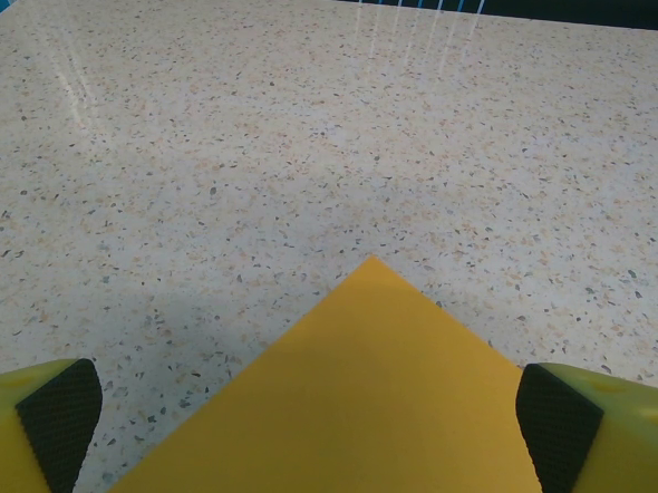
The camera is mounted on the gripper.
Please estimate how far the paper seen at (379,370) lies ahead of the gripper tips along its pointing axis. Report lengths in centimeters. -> 6.1 cm or so.
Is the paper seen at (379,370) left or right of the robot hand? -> Right!
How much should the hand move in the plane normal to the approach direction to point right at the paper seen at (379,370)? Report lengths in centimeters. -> It's 2.9 cm right and 5.8 cm down in the gripper's frame.
